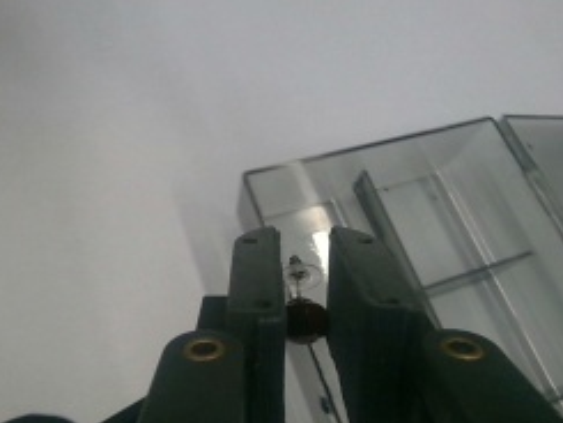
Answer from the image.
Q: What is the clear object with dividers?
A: A plastic compartment box
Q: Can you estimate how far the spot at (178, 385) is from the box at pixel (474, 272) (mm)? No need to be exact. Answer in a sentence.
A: The distance from the box at pixel (474, 272) to the spot at (178, 385) is 214 millimetres.
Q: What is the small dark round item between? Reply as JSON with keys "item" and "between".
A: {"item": "small dark round item", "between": "gripper fingers"}
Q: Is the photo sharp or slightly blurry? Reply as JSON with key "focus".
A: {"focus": "slightly blurry"}
